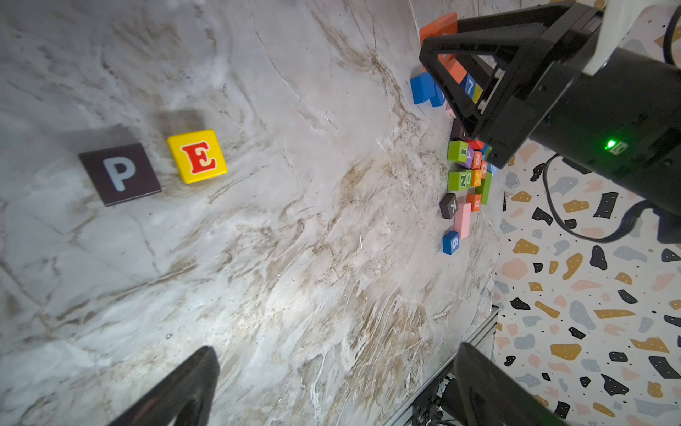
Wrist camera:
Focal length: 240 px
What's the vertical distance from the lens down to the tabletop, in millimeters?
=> 206 millimetres
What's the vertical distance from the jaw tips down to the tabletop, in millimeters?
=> 141 millimetres
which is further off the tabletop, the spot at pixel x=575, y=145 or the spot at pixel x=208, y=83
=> the spot at pixel x=575, y=145
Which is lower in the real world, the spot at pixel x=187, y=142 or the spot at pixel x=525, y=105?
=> the spot at pixel x=187, y=142
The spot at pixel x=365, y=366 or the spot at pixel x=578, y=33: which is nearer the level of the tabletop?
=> the spot at pixel x=365, y=366
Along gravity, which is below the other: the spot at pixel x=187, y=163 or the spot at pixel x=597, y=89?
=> the spot at pixel x=187, y=163
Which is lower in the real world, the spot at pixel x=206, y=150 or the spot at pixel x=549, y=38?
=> the spot at pixel x=206, y=150
